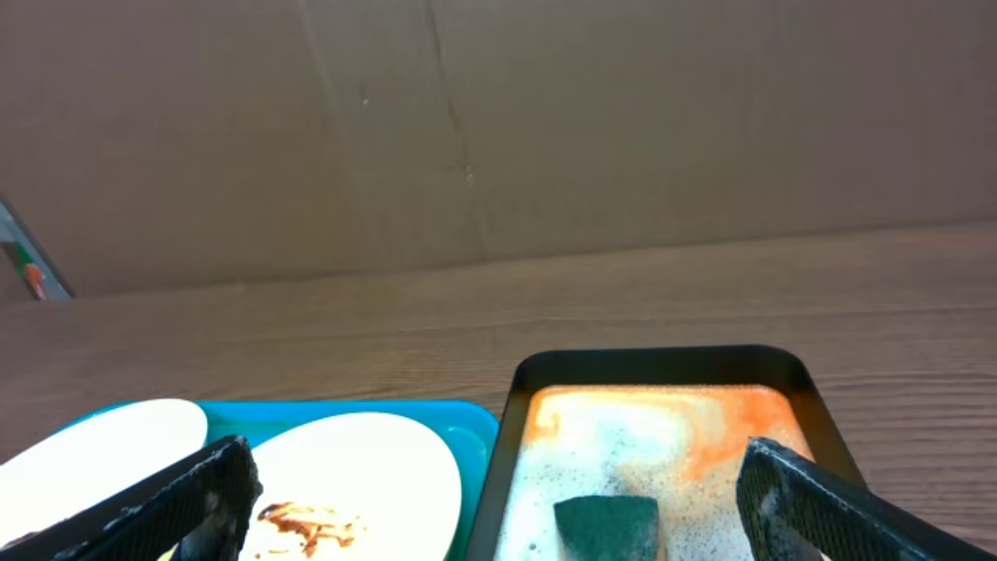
Carrying the green sponge to the white plate located at (362, 465) means a horizontal move to the left in the frame.
With the white plate located at (362, 465) as the reference, the foam lies to the right in the picture.
